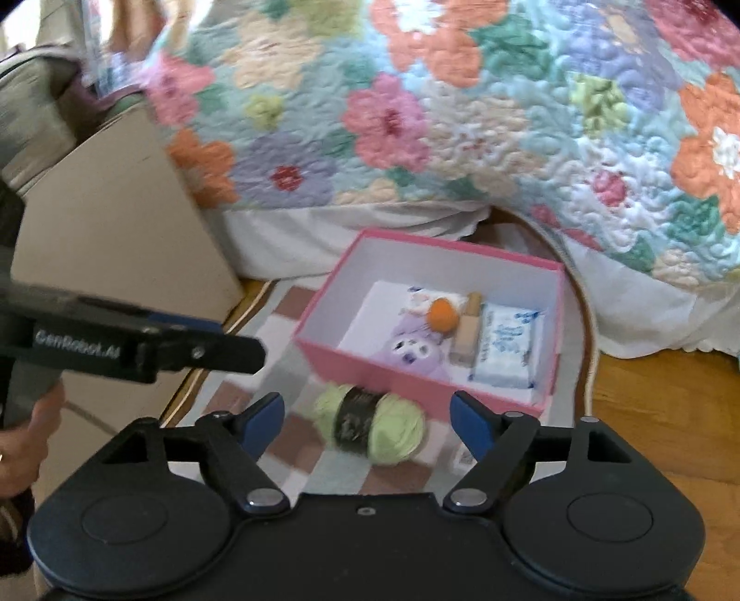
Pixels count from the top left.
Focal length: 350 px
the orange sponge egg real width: 4.1 cm
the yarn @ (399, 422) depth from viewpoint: 33.3 cm
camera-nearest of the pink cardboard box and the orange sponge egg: the orange sponge egg
